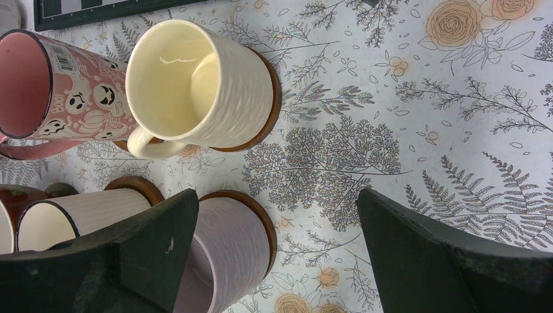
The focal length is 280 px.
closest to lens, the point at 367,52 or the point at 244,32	point at 367,52
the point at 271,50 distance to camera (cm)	28
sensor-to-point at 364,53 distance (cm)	25
